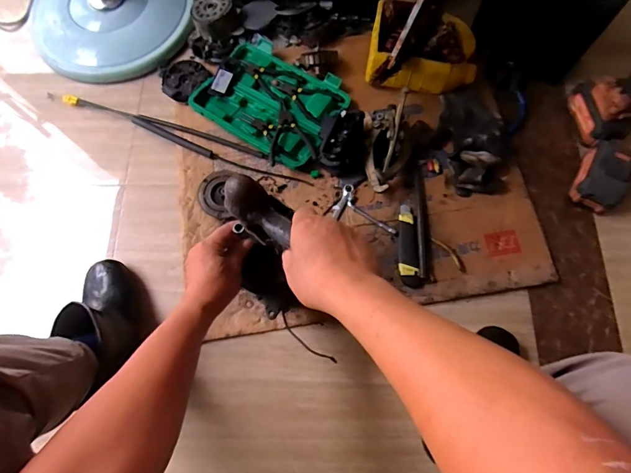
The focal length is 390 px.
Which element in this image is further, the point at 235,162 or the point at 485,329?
the point at 235,162

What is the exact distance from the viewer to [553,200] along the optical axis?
795 mm

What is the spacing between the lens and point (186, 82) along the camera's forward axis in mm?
899

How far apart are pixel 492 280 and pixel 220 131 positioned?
63.0 centimetres

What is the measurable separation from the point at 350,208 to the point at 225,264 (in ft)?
1.196

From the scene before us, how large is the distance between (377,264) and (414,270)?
71 millimetres

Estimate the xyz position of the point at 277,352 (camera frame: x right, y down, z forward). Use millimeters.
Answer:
(-70, 213, 726)

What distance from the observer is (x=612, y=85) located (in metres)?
0.756

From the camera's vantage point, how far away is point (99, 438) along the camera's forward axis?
1.077 ft

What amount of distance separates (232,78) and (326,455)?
778 mm

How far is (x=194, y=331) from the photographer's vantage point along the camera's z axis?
439mm

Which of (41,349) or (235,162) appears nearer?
(41,349)

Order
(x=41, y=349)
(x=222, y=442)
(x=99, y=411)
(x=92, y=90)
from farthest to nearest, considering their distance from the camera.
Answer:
(x=92, y=90) → (x=222, y=442) → (x=41, y=349) → (x=99, y=411)

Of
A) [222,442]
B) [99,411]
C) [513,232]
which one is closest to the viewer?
[99,411]

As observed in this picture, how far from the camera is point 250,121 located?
0.857 meters

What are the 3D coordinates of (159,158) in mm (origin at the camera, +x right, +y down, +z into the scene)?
(-336, -168, 853)

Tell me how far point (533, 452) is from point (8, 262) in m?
1.028

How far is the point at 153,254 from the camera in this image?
784 millimetres

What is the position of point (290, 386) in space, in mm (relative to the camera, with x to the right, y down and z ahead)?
(-45, 269, 708)

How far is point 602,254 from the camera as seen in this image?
0.765 metres

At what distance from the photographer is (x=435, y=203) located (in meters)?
0.789

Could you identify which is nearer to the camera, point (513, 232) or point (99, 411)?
point (99, 411)

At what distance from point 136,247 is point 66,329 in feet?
0.701
